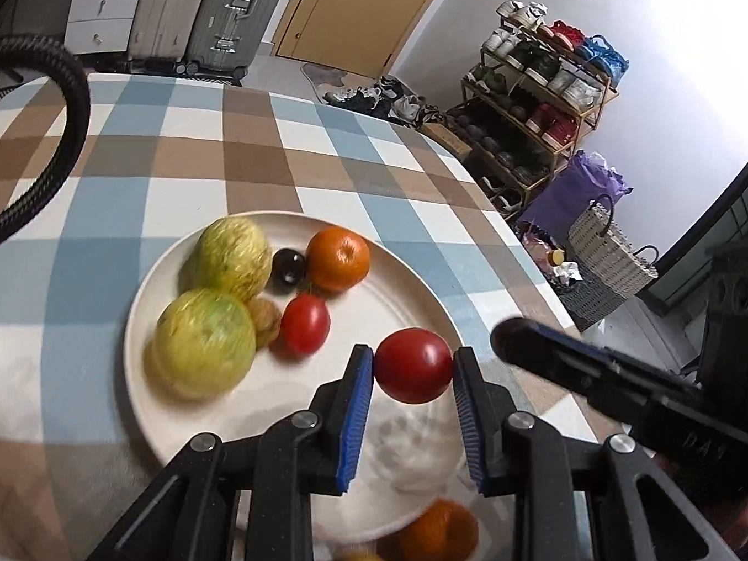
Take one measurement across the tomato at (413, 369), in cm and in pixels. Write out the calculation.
Physical span ≈ 3.3 cm
Edge pixels: (413, 327), (413, 404)
Span in pixels = 404 - 327 = 77 px
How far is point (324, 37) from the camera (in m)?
2.00
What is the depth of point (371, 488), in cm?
16.8
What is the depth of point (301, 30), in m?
1.88
